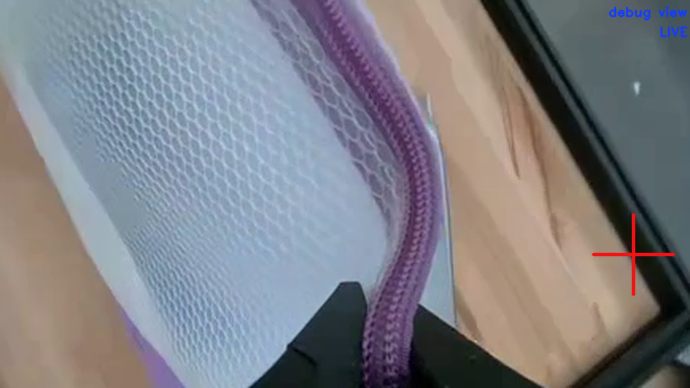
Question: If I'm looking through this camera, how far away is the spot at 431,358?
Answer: About 70 mm

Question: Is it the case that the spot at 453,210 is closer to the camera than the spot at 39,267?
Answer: No

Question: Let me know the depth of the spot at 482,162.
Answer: About 365 mm

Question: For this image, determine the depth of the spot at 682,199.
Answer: About 1736 mm

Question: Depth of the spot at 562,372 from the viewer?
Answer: About 337 mm

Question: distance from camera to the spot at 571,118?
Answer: About 394 mm

